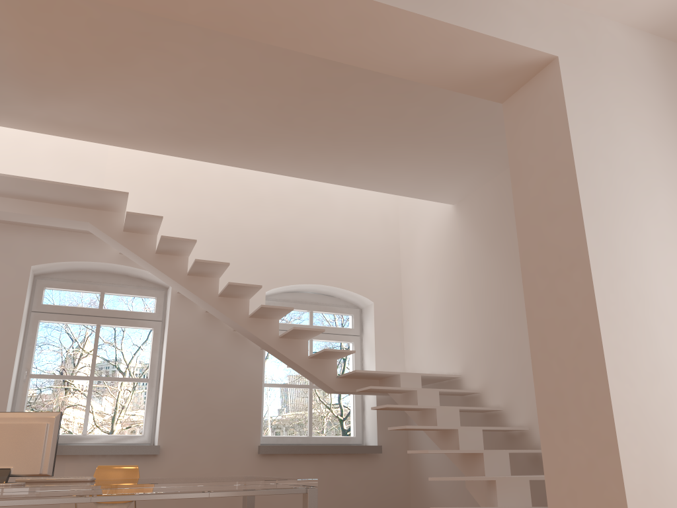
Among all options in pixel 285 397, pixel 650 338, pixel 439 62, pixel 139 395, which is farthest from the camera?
pixel 285 397

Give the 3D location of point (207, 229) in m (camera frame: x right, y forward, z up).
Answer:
(-1.41, 6.35, 0.27)

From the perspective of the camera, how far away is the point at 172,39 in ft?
12.2

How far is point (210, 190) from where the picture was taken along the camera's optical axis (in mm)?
6501

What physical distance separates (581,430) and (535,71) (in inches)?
78.2

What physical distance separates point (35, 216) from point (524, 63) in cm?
417

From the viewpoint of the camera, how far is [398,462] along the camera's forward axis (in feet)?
20.9

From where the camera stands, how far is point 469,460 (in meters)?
4.32

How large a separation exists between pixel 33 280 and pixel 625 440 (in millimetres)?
5435

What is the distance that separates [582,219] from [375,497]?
4.29 meters

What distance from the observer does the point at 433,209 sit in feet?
21.6

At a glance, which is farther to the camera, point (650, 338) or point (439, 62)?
point (439, 62)

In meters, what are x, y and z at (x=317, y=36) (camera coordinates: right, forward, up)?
(-0.11, 3.10, 1.15)

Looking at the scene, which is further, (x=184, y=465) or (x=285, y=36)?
(x=184, y=465)

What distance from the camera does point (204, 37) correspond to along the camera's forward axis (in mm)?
3687

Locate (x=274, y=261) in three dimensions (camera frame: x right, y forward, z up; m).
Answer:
(-0.71, 6.53, -0.08)

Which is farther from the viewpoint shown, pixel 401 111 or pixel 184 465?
pixel 184 465

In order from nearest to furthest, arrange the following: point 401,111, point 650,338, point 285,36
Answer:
point 650,338 → point 285,36 → point 401,111

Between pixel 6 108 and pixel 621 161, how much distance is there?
4260 millimetres

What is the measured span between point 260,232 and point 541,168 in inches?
152

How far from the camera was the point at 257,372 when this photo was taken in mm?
6079

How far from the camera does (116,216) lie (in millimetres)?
5343

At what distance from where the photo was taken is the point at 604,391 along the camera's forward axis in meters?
2.69
